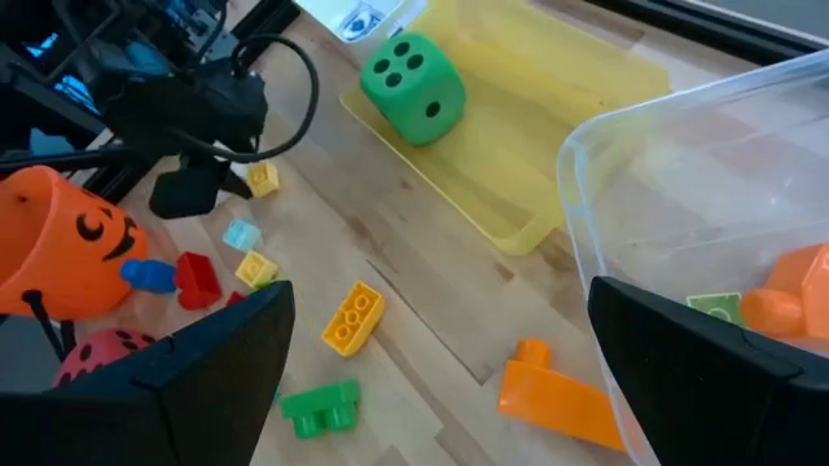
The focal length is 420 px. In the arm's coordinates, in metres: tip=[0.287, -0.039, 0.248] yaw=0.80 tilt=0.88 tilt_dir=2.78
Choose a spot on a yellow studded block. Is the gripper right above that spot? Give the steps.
Yellow studded block: at (352, 324)
Spot straight below the gripper: (563, 376)
Offset right in the image ≈ -0.177 m
Offset up in the image ≈ 0.051 m
Image right, in the arm's axes = (cos(yaw), sin(yaw)) = (cos(0.80), sin(0.80)) = (0.697, 0.717)
Image up, in the arm's axes = (-sin(yaw), cos(yaw)) = (-0.717, 0.697)
Move = offset right * image right + offset up * image up = -0.177 * (0.697, 0.717) + 0.051 * (-0.717, 0.697) = (-0.160, -0.091) m
New position = tip + move = (0.287, -0.039) + (-0.160, -0.091) = (0.127, -0.130) m
Distance to move = sqrt((-0.160)^2 + (-0.091)^2) = 0.184 m
Lined up (within 0.02 m)? 0.184 >= 0.02, so no
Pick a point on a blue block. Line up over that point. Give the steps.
Blue block: at (242, 233)
Spot straight below the gripper: (563, 376)
Offset right in the image ≈ -0.329 m
Offset up in the image ≈ 0.166 m
Image right, in the arm's axes = (cos(yaw), sin(yaw)) = (cos(0.80), sin(0.80)) = (0.697, 0.717)
Image up, in the arm's axes = (-sin(yaw), cos(yaw)) = (-0.717, 0.697)
Move = offset right * image right + offset up * image up = -0.329 * (0.697, 0.717) + 0.166 * (-0.717, 0.697) = (-0.348, -0.120) m
New position = tip + move = (0.287, -0.039) + (-0.348, -0.120) = (-0.061, -0.159) m
Distance to move = sqrt((-0.348)^2 + (-0.120)^2) = 0.368 m
Lined up to begin with (within 0.02 m)? 0.368 >= 0.02, so no
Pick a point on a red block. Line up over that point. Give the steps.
Red block: at (197, 282)
Spot straight below the gripper: (563, 376)
Offset right in the image ≈ -0.371 m
Offset up in the image ≈ 0.109 m
Image right, in the arm's axes = (cos(yaw), sin(yaw)) = (cos(0.80), sin(0.80)) = (0.697, 0.717)
Image up, in the arm's axes = (-sin(yaw), cos(yaw)) = (-0.717, 0.697)
Move = offset right * image right + offset up * image up = -0.371 * (0.697, 0.717) + 0.109 * (-0.717, 0.697) = (-0.337, -0.190) m
New position = tip + move = (0.287, -0.039) + (-0.337, -0.190) = (-0.050, -0.229) m
Distance to move = sqrt((-0.337)^2 + (-0.190)^2) = 0.387 m
Lined up to begin with (within 0.02 m)? 0.387 >= 0.02, so no
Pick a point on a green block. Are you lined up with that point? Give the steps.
Green block: at (409, 78)
Spot straight below the gripper: (563, 376)
Offset right in the image ≈ -0.093 m
Offset up in the image ≈ 0.259 m
Image right, in the arm's axes = (cos(yaw), sin(yaw)) = (cos(0.80), sin(0.80)) = (0.697, 0.717)
Image up, in the arm's axes = (-sin(yaw), cos(yaw)) = (-0.717, 0.697)
Move = offset right * image right + offset up * image up = -0.093 * (0.697, 0.717) + 0.259 * (-0.717, 0.697) = (-0.251, 0.114) m
New position = tip + move = (0.287, -0.039) + (-0.251, 0.114) = (0.036, 0.075) m
Distance to move = sqrt((-0.251)^2 + 0.114^2) = 0.276 m
Lined up (within 0.02 m)? 0.276 >= 0.02, so no
